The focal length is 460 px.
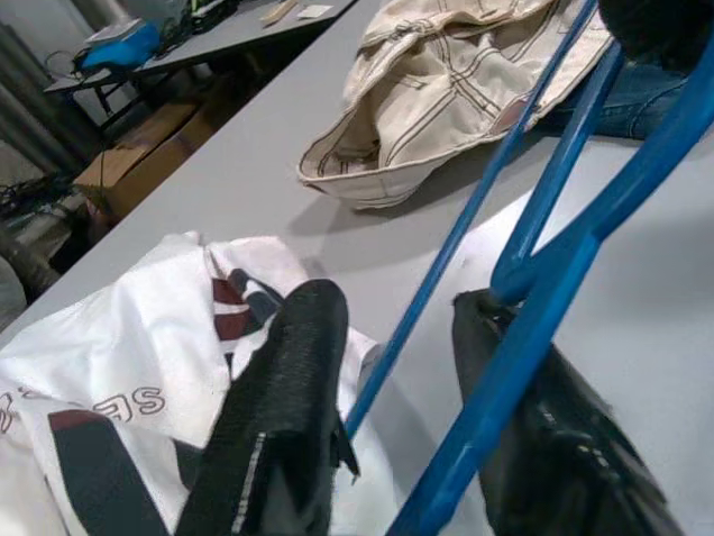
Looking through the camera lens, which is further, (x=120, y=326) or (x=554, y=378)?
(x=120, y=326)

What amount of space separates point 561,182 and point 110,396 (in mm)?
256

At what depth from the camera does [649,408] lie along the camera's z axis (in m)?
0.22

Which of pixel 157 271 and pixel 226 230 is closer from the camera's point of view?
pixel 157 271

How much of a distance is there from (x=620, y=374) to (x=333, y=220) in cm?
27.2

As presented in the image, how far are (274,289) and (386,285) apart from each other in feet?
0.28

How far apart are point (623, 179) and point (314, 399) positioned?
52 mm

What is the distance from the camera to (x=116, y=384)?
0.857 feet

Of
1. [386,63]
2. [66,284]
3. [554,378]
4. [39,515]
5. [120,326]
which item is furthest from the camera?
[66,284]

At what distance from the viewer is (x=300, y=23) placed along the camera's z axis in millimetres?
977

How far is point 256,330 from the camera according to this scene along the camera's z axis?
289mm

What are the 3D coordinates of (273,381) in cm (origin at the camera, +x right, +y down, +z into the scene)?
(-1.2, 1.6, 6.5)

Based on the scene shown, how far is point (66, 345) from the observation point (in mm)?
286

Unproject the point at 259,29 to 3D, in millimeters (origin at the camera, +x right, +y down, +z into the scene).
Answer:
(-231, -566, 1091)

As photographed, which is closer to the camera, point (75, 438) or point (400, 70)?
point (75, 438)

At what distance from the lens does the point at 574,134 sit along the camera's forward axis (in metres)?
0.09

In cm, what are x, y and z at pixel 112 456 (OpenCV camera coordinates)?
(-10.4, 8.1, 19.5)

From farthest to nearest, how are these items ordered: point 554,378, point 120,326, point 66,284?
point 66,284, point 120,326, point 554,378

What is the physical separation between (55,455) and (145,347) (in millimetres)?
97

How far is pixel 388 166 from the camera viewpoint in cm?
35.5

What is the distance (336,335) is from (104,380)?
0.23m

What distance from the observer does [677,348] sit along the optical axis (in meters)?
0.23

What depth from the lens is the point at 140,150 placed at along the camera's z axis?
1399mm
